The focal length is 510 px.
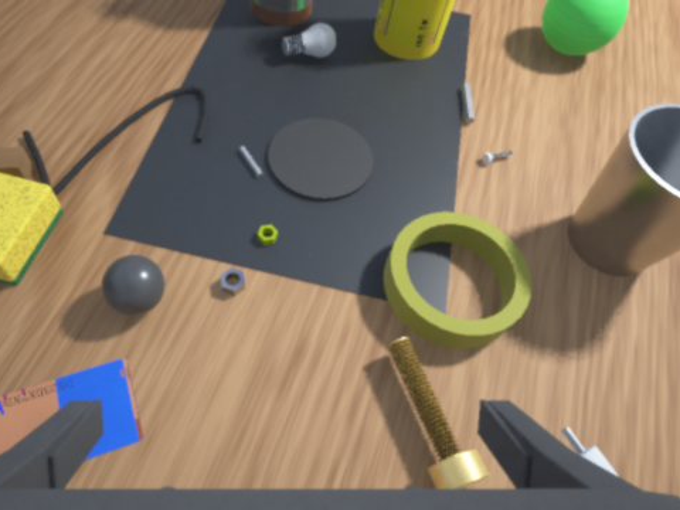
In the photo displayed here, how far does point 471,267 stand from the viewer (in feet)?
1.28

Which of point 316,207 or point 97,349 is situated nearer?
point 97,349

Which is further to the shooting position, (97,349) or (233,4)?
(233,4)

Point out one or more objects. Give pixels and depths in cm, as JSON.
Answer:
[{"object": "ball", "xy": [133, 285], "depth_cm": 30.4}, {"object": "bolt", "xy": [435, 424], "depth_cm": 30.3}, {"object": "card", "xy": [51, 394], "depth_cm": 29.8}, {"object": "nut", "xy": [267, 230], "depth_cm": 37.7}, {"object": "coaster", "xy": [320, 159], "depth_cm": 42.0}]

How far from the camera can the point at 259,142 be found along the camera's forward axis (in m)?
0.43

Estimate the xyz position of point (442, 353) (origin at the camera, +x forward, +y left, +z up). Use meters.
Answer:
(0.351, -0.069, -0.067)

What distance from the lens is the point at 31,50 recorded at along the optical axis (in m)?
0.45

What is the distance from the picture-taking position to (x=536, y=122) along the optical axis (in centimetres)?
48.4

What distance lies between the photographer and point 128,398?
0.30 metres

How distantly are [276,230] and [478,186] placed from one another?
0.17 metres

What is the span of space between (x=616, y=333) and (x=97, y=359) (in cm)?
35.7

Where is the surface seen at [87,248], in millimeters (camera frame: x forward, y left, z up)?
(353, 183, 5)

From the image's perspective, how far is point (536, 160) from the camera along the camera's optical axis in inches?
18.03

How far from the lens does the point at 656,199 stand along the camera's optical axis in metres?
0.33

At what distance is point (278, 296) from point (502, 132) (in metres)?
0.26

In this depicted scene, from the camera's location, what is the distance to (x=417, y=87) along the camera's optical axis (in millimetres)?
487

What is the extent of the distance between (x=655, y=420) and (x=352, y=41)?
1.338ft
